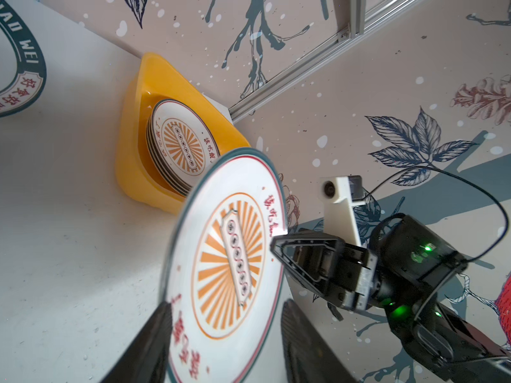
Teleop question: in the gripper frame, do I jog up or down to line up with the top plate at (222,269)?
down

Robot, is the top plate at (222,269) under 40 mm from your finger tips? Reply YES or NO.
NO

